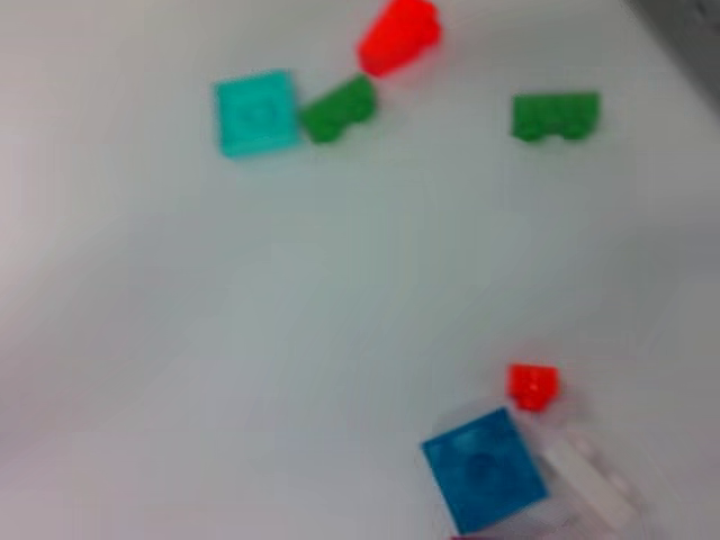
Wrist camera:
Measure longest side of the green block seen at (x=351, y=104).
approx. 0.031 metres

Give me the width of the green block seen at (x=351, y=104), please.
approx. 0.014 metres

What's the red block seen at (x=533, y=385)'s width?
approx. 0.016 metres

